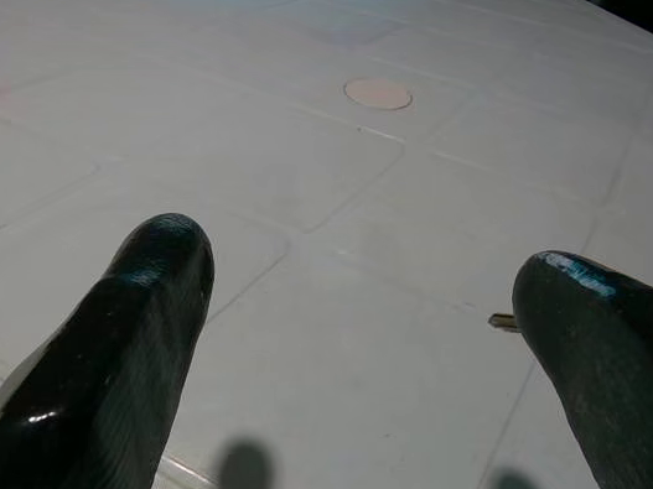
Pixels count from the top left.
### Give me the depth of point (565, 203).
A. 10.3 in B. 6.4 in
A.

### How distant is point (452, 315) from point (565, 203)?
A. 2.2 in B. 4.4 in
B.

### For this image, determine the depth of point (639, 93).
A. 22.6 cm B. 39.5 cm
B.

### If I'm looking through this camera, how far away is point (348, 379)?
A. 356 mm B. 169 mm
B.

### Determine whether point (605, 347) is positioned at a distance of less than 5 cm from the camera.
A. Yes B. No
B.

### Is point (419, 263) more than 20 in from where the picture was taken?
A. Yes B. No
B.

